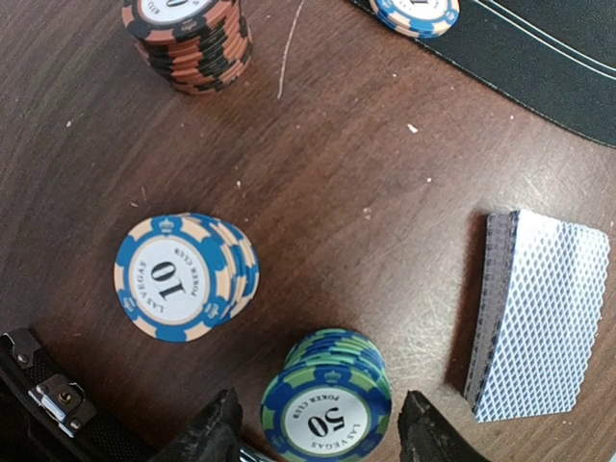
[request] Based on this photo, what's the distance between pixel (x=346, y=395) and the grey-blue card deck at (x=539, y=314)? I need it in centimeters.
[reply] 8.5
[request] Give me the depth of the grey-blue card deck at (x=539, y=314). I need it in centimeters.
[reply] 10.8
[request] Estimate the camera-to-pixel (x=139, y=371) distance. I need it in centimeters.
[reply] 12.0
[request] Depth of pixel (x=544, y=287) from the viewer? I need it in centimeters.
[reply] 10.7
